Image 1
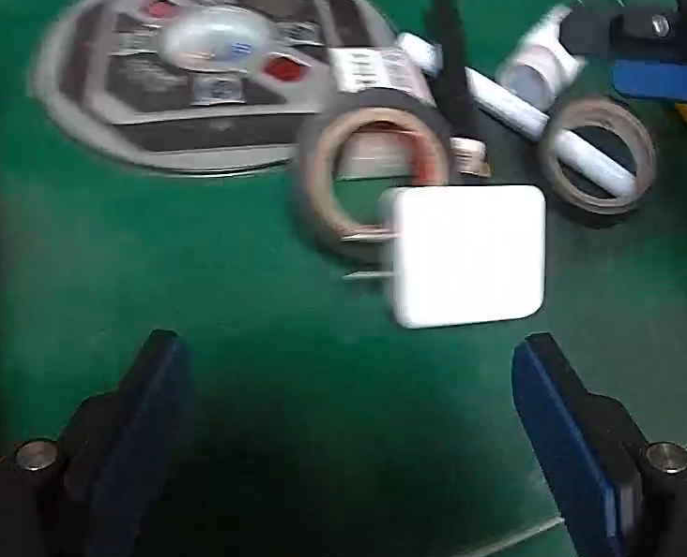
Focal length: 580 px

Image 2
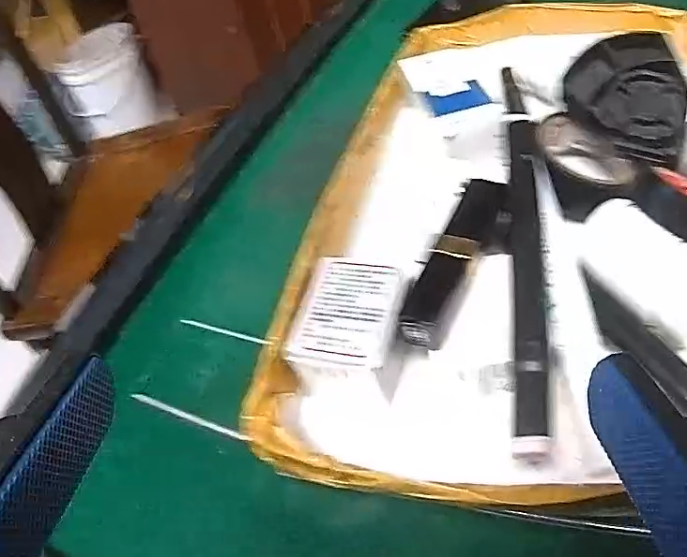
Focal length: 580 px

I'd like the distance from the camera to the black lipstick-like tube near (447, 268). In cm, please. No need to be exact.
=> 20 centimeters.
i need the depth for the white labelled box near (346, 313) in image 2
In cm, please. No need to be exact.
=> 20 centimeters.
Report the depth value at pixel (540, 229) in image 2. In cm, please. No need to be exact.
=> 21 centimeters.
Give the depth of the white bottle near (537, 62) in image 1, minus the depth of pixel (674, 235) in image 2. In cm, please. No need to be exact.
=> 7 centimeters.
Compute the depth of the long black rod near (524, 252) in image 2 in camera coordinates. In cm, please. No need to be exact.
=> 20 centimeters.
